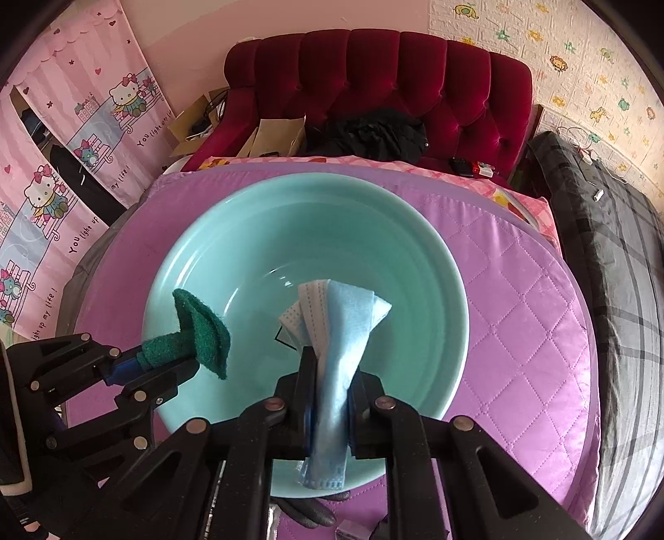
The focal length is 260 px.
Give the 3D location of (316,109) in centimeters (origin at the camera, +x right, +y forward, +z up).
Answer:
(-4.6, 82.3, 70.2)

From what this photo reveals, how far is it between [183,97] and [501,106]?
1.593 m

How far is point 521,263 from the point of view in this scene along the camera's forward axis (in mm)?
256

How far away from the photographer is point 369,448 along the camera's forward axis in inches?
2.65

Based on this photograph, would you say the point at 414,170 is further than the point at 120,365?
Yes

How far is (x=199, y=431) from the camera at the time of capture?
2.51 inches

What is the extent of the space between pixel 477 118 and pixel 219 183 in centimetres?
91.7

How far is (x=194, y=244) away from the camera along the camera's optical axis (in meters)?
0.230

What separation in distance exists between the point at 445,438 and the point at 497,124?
3.535 ft

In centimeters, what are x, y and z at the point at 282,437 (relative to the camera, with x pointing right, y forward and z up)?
(-1.4, 7.0, -4.7)

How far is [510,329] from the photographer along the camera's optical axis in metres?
0.229

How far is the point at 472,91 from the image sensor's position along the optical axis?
1.966ft

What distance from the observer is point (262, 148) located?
0.885 metres

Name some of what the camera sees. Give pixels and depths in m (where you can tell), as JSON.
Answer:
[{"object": "purple quilted mat", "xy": [518, 299], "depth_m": 0.240}, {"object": "big turquoise basin", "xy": [415, 266], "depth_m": 0.203}, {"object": "red tufted sofa", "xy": [394, 74], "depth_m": 0.658}, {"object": "dark plaid bed", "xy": [613, 266]}]

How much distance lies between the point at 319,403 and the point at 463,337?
0.113 meters

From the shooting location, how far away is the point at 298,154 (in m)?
0.852

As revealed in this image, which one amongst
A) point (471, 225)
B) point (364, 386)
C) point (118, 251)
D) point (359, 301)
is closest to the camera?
point (364, 386)

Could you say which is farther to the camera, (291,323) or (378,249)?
(378,249)
